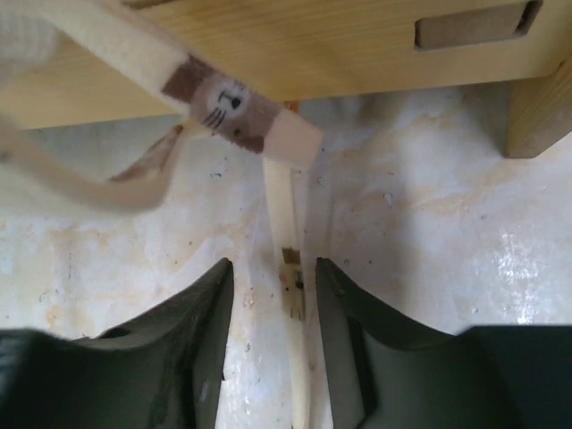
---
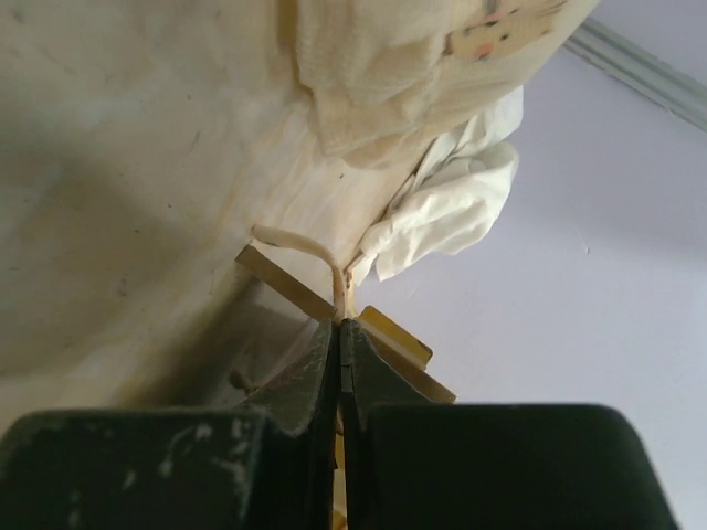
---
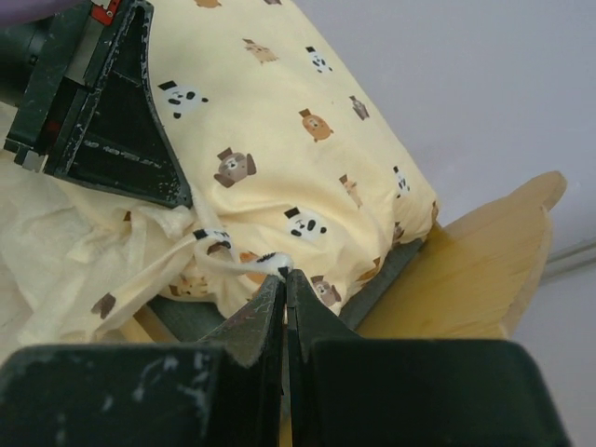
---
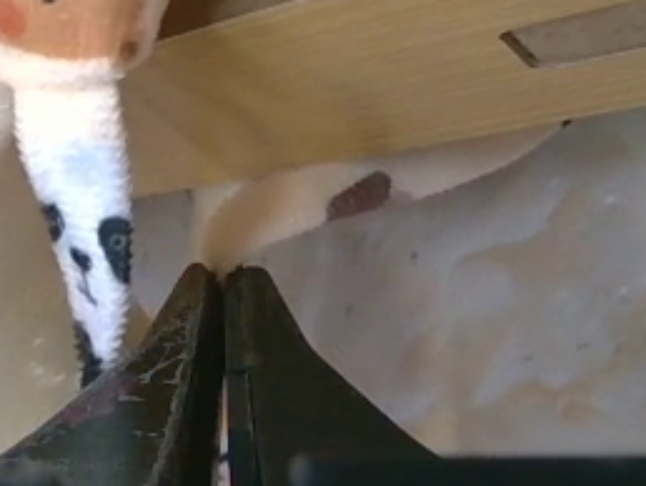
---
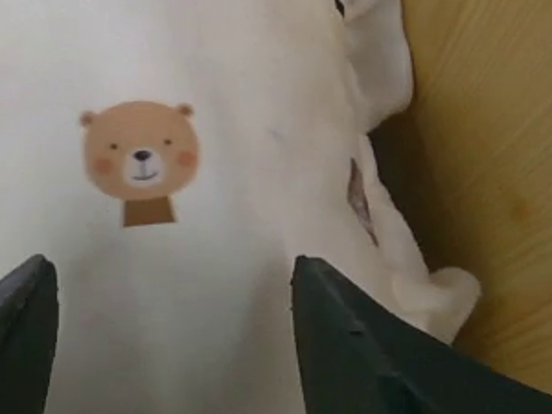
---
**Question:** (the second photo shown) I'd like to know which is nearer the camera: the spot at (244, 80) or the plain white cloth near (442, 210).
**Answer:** Going with the spot at (244, 80).

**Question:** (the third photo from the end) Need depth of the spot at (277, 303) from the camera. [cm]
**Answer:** Around 10.6 cm.

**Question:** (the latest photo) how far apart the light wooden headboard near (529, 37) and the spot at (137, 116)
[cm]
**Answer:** Roughly 9.6 cm in a straight line.

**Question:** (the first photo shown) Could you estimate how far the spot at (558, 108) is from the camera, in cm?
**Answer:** Estimated at 8.5 cm.

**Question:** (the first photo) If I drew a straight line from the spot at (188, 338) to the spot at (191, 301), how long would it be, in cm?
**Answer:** It's about 2.3 cm.

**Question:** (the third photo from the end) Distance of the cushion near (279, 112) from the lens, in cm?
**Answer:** The depth is 28.2 cm.

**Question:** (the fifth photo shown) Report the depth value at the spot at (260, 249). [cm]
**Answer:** The spot at (260, 249) sits about 16.0 cm away.

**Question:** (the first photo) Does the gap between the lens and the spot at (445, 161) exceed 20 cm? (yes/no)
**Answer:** No

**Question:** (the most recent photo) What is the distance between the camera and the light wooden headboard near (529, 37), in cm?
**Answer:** About 17.9 cm from the camera.

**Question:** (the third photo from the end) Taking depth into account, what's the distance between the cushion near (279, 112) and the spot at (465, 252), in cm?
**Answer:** They're about 22.3 cm apart.

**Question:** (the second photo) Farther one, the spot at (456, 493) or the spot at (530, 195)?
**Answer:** The spot at (530, 195) sits farther back.

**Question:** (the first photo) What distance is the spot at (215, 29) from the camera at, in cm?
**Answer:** 7.9 cm from the camera.

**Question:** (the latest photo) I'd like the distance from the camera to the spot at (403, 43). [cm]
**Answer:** Maybe 26.2 cm.

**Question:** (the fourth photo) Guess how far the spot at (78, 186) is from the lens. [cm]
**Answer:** 9.8 cm from the camera.

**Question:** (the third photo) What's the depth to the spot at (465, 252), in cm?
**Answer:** 35.5 cm.

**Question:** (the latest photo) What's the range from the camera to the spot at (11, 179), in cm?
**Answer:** 15.8 cm.

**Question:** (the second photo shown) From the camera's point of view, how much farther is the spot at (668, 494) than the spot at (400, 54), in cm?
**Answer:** My estimate is 45.7 cm.

